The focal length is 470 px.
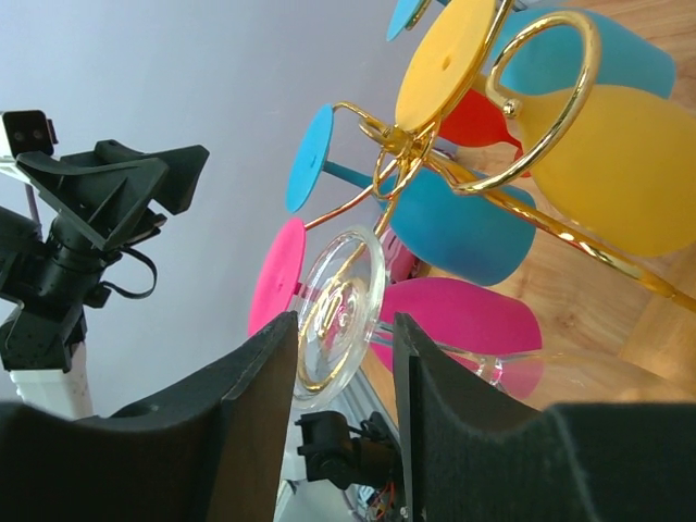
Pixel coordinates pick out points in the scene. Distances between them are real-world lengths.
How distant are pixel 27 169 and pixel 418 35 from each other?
0.678 m

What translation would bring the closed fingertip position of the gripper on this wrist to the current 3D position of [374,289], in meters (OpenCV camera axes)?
(0.010, -0.009, 0.002)

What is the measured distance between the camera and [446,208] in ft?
1.039

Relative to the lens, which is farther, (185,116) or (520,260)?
(185,116)

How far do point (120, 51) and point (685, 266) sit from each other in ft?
2.587

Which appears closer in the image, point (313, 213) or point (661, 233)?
point (661, 233)

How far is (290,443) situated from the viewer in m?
0.646

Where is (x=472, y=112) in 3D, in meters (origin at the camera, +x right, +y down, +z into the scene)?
(0.158, -0.187, 0.582)

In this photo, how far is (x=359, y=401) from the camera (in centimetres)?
84.6

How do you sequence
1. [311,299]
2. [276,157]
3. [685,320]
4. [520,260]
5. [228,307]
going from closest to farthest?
[311,299]
[520,260]
[685,320]
[276,157]
[228,307]

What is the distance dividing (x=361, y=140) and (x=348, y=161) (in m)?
0.045

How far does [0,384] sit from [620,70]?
3.244 feet

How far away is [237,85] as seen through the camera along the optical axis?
77.7 cm

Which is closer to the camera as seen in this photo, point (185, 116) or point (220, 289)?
point (185, 116)

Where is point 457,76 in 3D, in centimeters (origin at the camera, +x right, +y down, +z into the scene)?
(4.7, -7.9, 19.8)

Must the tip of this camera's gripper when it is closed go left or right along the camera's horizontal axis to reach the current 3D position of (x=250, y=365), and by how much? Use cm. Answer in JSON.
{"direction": "left", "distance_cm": 1.9}

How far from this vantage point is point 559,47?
0.274 meters

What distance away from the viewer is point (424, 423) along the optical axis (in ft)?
0.246

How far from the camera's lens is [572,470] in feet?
0.101

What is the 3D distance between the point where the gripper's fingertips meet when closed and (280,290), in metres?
0.105

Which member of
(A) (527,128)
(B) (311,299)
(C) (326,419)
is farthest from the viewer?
(C) (326,419)

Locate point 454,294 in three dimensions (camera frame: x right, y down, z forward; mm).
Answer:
(66, 21, 290)

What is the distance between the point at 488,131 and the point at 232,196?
0.451m

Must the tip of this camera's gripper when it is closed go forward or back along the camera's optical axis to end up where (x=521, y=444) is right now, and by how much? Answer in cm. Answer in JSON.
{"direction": "back", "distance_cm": 11.0}

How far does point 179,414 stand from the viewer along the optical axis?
0.068 m

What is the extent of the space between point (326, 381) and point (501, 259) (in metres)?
0.209

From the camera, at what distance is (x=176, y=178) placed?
0.431m
